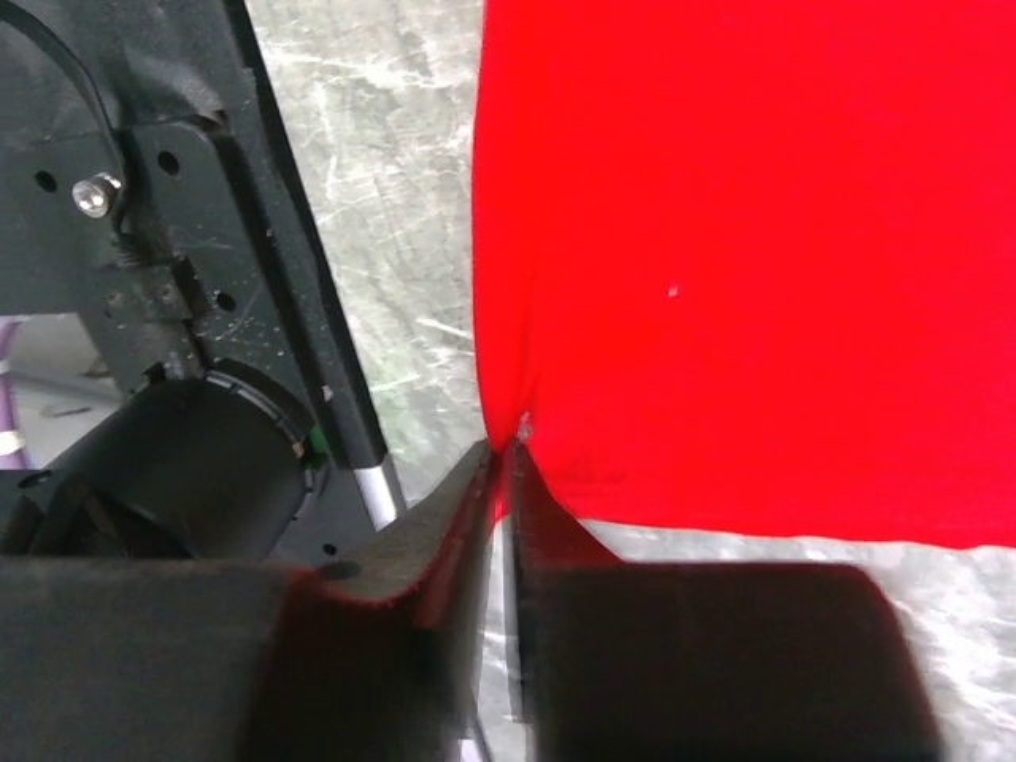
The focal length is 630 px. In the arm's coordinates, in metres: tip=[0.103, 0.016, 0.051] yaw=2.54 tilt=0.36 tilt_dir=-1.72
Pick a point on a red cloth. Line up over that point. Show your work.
Red cloth: at (746, 205)
Going straight down, the gripper lands at: (524, 374)
Offset right in the picture ≈ 0.055 m
Offset up in the picture ≈ 0.050 m
Picture right, in the arm's axes = (cos(yaw), sin(yaw)) = (cos(2.54), sin(2.54)) = (-0.824, 0.566)
Picture up, in the arm's axes = (-sin(yaw), cos(yaw)) = (-0.566, -0.824)
Move = offset right × picture right + offset up × picture up = 0.055 × (-0.824, 0.566) + 0.050 × (-0.566, -0.824) = (-0.074, -0.010) m
New position = tip + move = (0.103, 0.016) + (-0.074, -0.010) = (0.029, 0.006) m
Distance to move = √((-0.074)² + (-0.010)²) = 0.075 m
Lined up before the move (within 0.02 m)? 0.075 ≥ 0.02, so no
